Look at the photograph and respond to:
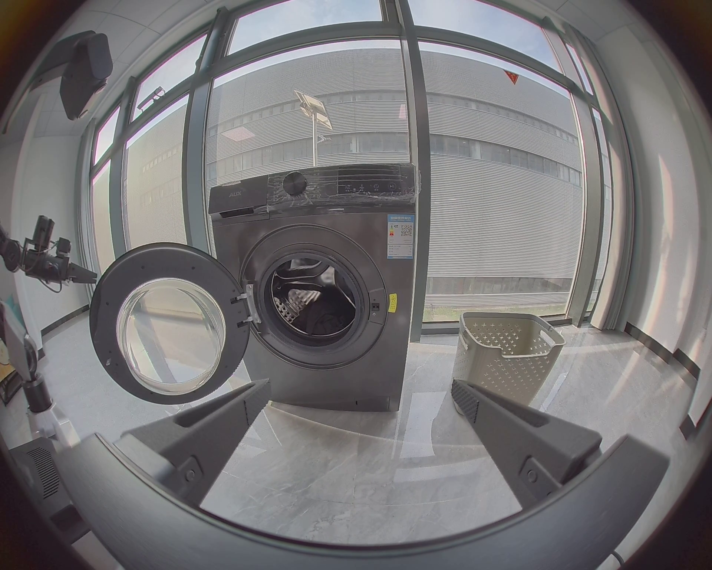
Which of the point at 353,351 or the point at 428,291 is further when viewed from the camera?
the point at 428,291

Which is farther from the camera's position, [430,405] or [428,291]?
[428,291]

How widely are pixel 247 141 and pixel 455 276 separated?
1542 millimetres

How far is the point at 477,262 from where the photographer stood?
40.70 inches

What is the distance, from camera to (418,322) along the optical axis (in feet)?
3.525

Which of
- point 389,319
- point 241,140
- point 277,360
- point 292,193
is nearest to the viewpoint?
point 292,193

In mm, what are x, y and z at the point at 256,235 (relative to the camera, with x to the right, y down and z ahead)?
(-270, -133, 476)

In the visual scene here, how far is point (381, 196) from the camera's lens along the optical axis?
0.418 meters

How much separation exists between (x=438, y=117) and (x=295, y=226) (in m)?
0.991

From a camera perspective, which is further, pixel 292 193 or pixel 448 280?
pixel 448 280

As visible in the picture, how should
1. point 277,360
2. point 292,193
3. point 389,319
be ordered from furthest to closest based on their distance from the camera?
point 277,360, point 389,319, point 292,193

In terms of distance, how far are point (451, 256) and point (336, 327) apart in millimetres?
783

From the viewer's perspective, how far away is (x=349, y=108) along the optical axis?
2.802 feet

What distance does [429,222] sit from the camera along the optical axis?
90.4 centimetres

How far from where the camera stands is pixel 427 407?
0.663 meters

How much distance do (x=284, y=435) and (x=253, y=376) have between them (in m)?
0.250

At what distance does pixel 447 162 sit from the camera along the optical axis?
33.73 inches

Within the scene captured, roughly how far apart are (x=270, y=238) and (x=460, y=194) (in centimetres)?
97.2

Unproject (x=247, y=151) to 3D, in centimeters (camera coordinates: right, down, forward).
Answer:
(-68.2, -83.2, 96.1)

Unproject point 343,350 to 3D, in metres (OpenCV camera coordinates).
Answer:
(-0.042, 0.204, 0.575)

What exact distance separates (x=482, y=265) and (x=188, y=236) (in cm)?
190.1

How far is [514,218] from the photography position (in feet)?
3.022

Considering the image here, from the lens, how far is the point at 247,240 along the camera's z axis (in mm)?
482
